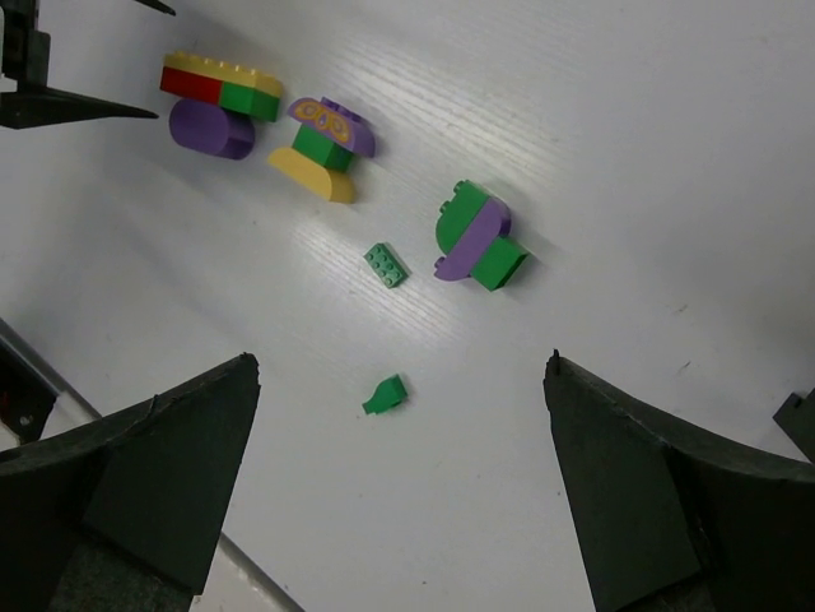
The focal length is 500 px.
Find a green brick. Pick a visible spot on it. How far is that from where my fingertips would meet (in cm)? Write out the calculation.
Where the fingertips would meet: pixel (399, 365), depth ≈ 14.9 cm
Green brick: pixel (318, 147), depth ≈ 35.8 cm
Forward = object depth − fingertip depth = 35.8 − 14.9 = 20.9 cm
Right of the fingertips ≈ -6.6 cm
Down from the fingertips ≈ -13.0 cm
Distance = √(forward² + right² + down²) = √(20.9² + (-6.6)² + (-13.0)²) = 25.5 cm
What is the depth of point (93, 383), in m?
0.527
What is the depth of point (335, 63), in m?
0.379
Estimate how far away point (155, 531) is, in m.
0.093
